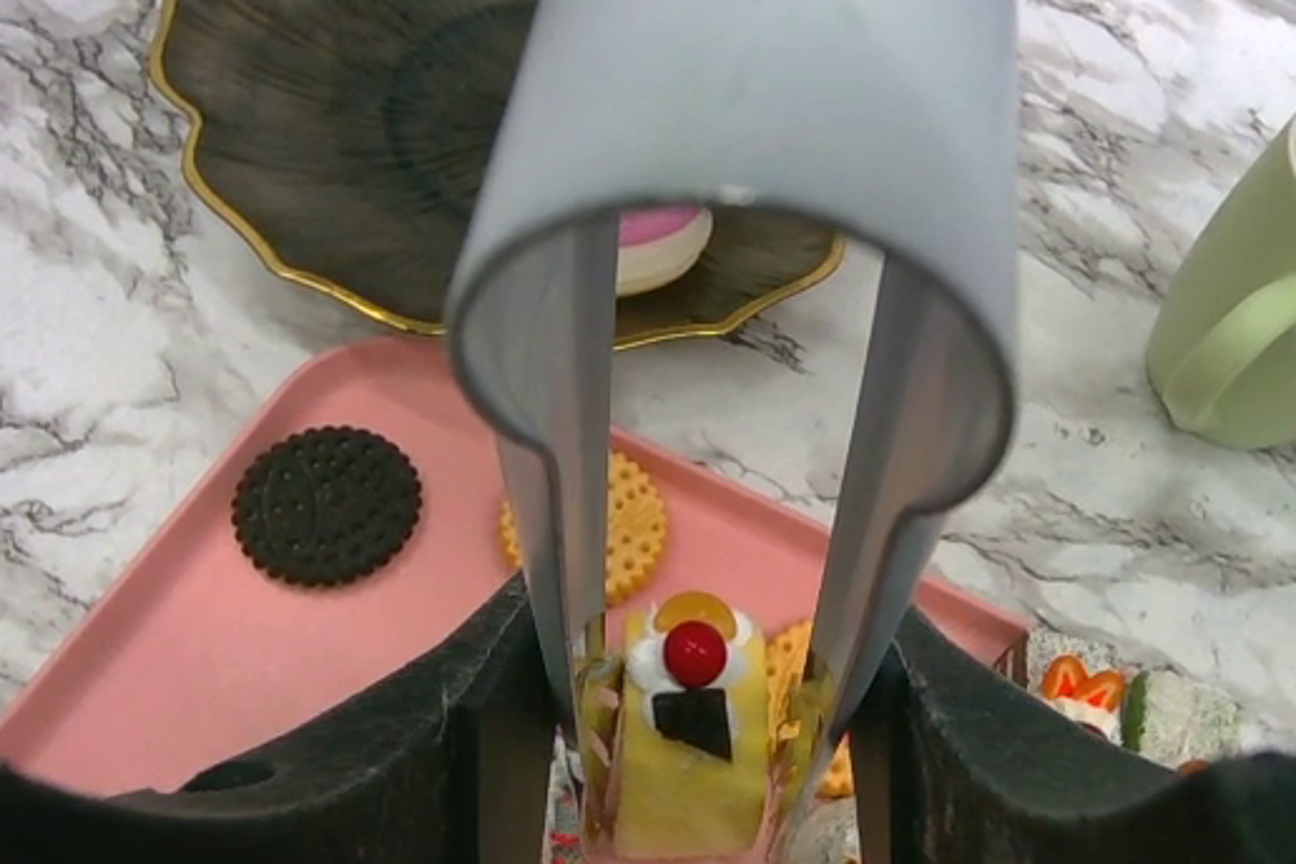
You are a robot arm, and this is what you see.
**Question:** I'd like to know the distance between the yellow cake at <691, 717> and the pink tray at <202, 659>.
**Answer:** Close to 14.4cm.

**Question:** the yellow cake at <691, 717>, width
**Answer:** Probably around 3.0cm.

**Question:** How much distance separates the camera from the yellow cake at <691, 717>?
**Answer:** Roughly 19.5cm.

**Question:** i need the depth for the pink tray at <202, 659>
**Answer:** Its depth is about 25.4cm.

